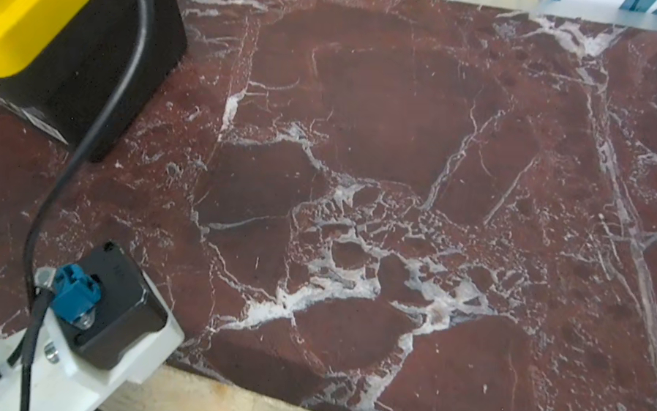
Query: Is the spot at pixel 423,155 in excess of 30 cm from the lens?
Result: yes
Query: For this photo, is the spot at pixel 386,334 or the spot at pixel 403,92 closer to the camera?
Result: the spot at pixel 386,334
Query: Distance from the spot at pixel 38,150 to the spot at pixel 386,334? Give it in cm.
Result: 31.6 cm
